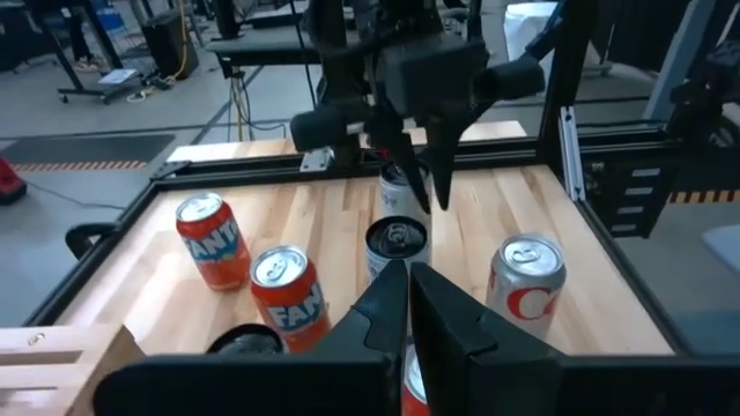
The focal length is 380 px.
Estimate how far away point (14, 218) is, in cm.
219.3
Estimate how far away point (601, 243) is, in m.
0.510
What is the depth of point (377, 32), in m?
0.257
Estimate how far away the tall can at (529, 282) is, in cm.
32.1
